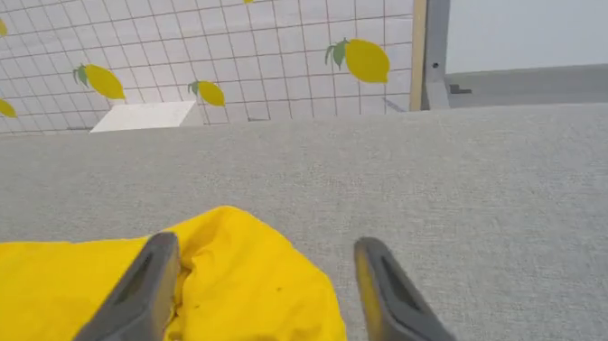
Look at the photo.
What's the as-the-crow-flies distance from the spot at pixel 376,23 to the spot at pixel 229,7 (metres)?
0.275 m
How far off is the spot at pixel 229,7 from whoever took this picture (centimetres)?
86.9 cm
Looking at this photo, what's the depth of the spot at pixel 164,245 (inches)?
3.7 in
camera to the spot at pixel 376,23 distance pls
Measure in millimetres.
852 mm
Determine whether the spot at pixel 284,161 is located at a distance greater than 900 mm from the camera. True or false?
false
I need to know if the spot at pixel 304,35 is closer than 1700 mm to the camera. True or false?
true
